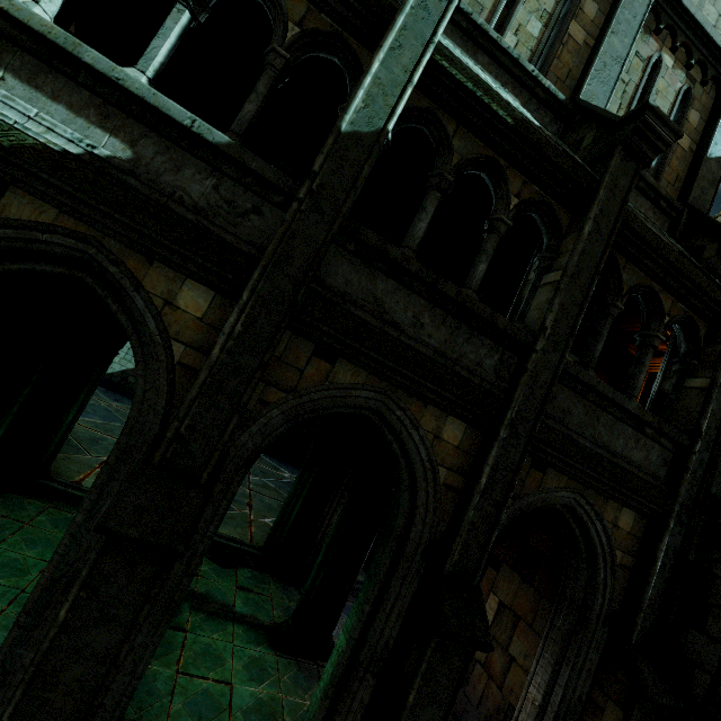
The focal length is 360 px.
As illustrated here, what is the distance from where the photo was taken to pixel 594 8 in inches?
265

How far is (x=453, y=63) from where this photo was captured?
13.6 ft

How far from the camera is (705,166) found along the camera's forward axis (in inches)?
287

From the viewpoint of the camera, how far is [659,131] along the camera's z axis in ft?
15.1

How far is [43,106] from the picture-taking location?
3.10m

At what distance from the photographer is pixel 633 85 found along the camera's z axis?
277 inches

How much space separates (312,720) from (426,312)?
190 inches

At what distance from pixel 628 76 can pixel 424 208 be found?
628cm

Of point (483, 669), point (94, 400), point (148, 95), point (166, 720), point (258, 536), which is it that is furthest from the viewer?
point (94, 400)

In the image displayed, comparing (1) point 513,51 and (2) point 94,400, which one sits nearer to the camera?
(1) point 513,51

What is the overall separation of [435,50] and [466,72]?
17.4 inches

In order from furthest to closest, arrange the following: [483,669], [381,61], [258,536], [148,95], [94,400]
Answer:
[94,400] → [258,536] → [483,669] → [381,61] → [148,95]

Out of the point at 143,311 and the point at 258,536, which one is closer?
the point at 143,311

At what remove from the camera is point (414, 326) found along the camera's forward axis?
13.7ft

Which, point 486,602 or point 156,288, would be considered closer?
point 156,288

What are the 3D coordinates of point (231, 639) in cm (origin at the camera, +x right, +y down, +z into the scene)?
(-220, 475, 614)

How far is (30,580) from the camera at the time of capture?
17.8ft

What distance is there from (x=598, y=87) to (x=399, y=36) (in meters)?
4.84

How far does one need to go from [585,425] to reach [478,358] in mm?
1945

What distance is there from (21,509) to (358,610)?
268 inches

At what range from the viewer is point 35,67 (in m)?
3.09

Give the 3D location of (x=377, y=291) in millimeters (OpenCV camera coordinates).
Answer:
(195, -775, 4031)

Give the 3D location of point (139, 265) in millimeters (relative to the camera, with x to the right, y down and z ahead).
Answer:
(-2051, -882, 3340)
